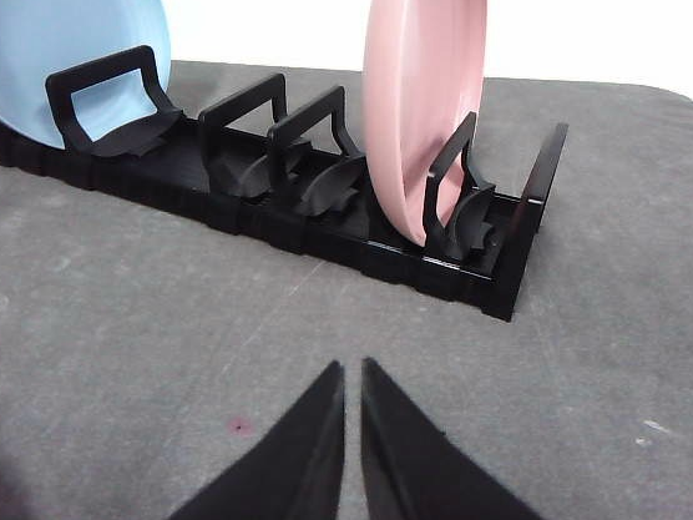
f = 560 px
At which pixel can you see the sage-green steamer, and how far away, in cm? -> sage-green steamer not visible
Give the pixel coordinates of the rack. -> (277,216)
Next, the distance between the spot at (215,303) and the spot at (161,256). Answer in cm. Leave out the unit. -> 6
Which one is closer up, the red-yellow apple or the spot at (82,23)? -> red-yellow apple not visible
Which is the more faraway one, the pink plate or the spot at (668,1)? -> spot at (668,1)
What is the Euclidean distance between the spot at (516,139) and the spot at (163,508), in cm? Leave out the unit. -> 45
